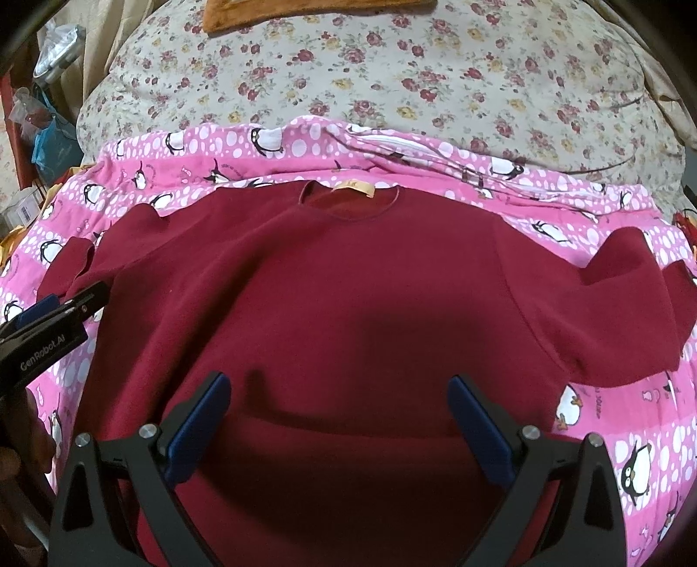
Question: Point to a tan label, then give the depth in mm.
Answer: [356, 186], 282 mm

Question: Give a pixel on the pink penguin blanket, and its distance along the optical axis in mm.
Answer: [183, 170], 355 mm

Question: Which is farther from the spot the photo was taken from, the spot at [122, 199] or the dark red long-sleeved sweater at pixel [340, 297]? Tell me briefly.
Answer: The spot at [122, 199], I'd say.

